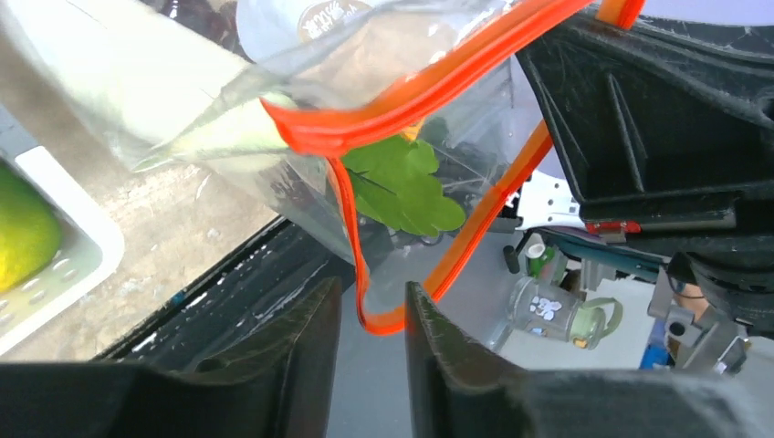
gripper to the white basket at (89, 255): go left or go right?
[A] right [B] left

B

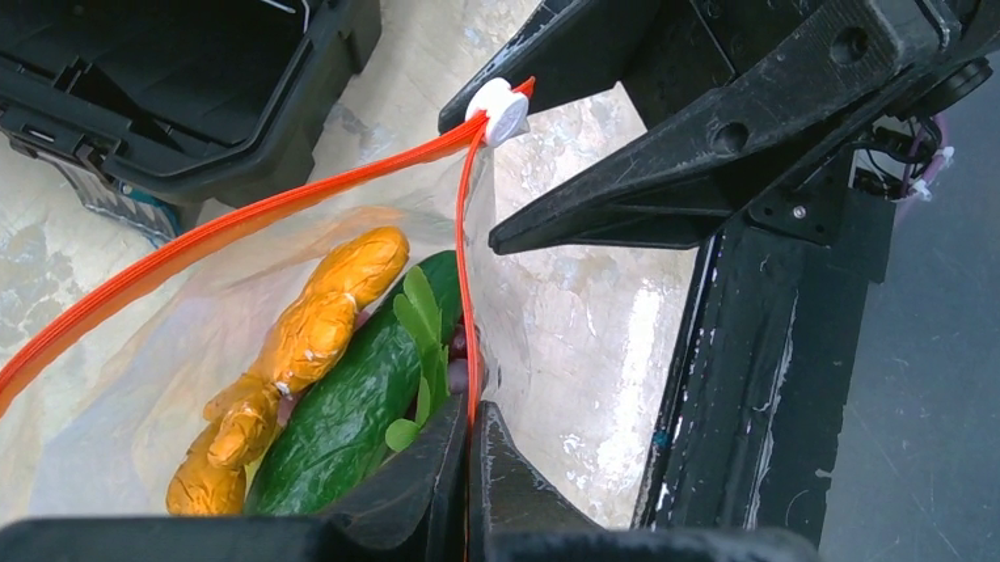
gripper to the food at (357, 271): go left or go right?
[A] right [B] left

B

